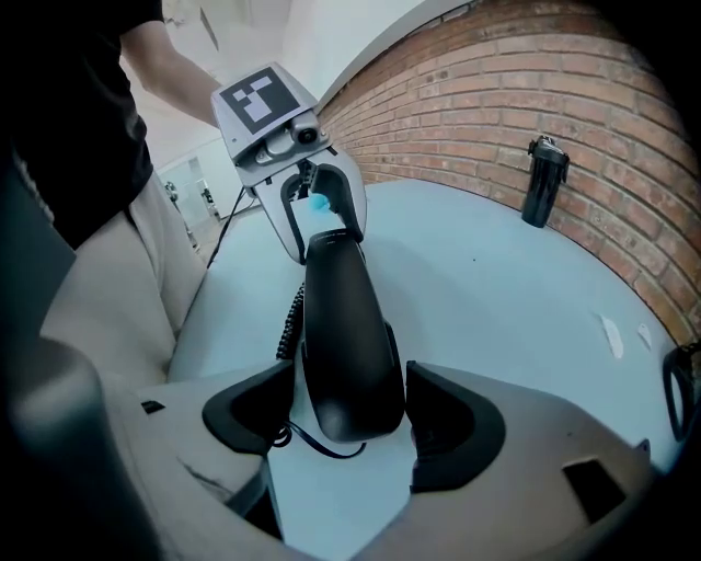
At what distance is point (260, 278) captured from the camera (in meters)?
0.228

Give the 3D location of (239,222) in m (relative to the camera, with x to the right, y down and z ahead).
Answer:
(-0.382, -0.196, 0.486)

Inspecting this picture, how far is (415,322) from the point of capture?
14.6 centimetres

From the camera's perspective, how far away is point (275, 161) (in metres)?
0.131

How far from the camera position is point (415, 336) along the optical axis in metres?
0.135

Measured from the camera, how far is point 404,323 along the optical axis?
0.482 ft

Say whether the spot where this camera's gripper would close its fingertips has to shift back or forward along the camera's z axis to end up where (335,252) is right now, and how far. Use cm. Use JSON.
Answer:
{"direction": "forward", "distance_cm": 4.1}

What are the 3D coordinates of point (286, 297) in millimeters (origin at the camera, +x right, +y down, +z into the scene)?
(-79, 20, 193)

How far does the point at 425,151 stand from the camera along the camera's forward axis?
0.561 meters

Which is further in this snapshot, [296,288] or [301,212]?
[301,212]

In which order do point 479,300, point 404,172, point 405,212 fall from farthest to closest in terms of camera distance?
1. point 404,172
2. point 405,212
3. point 479,300

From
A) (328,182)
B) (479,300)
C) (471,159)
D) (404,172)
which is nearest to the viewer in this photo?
(479,300)

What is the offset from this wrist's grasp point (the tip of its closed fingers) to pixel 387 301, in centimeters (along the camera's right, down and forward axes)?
(4.3, -3.1, 6.3)

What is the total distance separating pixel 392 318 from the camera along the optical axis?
153mm

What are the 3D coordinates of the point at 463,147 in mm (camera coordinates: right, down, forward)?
(378, -451, 409)

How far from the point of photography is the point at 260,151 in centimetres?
12.1

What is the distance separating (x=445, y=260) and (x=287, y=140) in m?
0.229

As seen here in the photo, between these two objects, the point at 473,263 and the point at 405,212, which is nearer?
the point at 473,263

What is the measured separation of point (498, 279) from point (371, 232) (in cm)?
21.0

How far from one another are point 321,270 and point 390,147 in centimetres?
95.0

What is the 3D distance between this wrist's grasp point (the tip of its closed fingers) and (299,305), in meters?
0.081

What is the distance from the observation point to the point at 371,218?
34.3 centimetres

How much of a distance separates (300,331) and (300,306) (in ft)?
0.088

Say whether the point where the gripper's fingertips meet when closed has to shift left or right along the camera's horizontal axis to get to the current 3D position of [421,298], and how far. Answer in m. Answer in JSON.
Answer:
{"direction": "right", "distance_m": 0.079}

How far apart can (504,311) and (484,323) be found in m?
0.033

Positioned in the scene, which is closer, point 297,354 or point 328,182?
point 297,354

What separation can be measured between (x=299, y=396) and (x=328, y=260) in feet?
0.371
